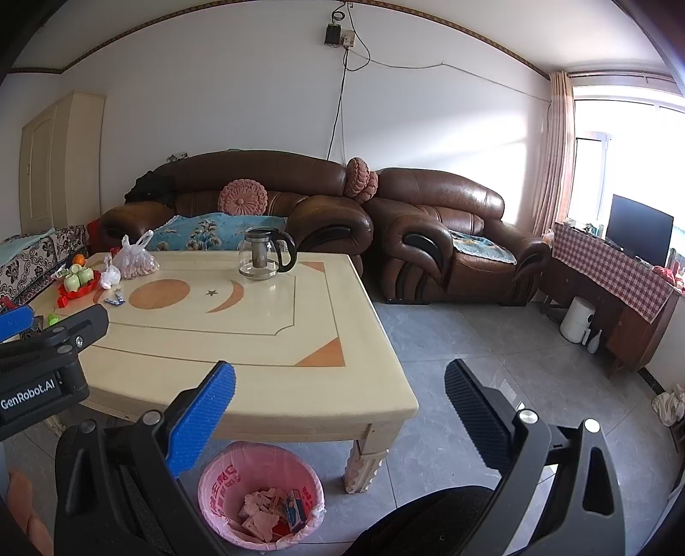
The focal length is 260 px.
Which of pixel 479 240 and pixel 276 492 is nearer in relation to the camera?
pixel 276 492

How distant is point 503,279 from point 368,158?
1499mm

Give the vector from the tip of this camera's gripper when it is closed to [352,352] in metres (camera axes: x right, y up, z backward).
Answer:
(0.029, -0.099, -0.419)

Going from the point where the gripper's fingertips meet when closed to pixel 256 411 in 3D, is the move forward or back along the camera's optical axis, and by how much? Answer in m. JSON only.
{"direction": "forward", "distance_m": 0.252}

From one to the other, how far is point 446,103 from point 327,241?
6.302 feet

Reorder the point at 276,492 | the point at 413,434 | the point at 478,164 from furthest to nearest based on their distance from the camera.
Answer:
the point at 478,164 > the point at 413,434 > the point at 276,492

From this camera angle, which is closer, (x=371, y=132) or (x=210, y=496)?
(x=210, y=496)

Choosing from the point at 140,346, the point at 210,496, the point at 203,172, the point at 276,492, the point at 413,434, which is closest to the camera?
the point at 210,496

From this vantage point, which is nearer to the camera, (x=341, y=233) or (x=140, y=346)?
(x=140, y=346)

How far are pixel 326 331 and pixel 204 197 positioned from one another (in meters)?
1.729

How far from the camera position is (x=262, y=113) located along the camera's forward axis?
1822mm

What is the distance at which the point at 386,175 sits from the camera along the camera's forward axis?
6.637 ft

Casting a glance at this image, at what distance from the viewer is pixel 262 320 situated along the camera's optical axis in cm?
62.0

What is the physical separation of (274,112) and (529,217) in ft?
9.758

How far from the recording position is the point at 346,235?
1451 mm

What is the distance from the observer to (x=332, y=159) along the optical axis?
208.4cm

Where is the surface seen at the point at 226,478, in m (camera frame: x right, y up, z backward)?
(-0.263, -0.447, -0.456)

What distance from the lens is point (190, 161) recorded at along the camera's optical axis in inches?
68.51

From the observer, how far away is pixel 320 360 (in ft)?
1.686

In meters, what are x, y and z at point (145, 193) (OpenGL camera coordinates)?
(-1.444, 0.711, -1.485)

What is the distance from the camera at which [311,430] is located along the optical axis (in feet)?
1.343

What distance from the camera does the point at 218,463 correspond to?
44.1 centimetres

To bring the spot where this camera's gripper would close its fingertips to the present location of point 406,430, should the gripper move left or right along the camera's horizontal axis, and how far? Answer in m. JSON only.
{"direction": "right", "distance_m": 0.253}

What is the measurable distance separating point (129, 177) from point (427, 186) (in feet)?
9.298

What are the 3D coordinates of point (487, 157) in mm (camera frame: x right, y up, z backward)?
(1534, 1348, -2159)

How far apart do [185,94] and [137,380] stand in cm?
250.2

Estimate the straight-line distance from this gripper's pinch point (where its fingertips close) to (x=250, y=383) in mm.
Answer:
368
